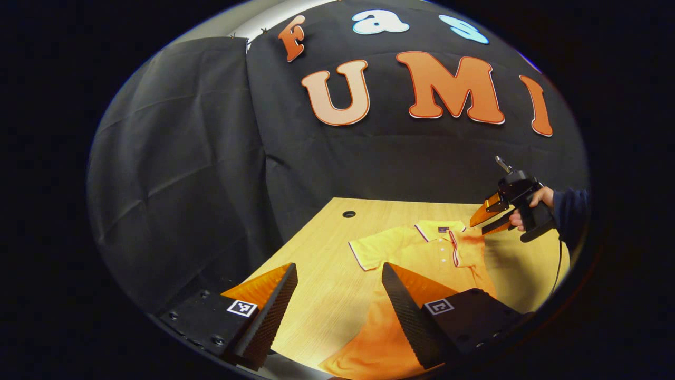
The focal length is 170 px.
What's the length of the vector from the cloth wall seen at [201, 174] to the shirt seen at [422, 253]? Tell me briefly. Estimated: 866 mm.
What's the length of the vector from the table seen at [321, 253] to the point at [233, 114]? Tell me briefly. Estimated: 799 mm.
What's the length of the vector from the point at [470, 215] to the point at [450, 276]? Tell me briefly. Estimated: 332 mm.
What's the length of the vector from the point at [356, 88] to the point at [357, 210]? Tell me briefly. Estimated: 572 mm.
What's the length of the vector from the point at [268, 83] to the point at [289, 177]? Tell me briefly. Estimated: 585 mm.
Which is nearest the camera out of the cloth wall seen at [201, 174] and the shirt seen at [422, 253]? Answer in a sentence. The shirt is in front.
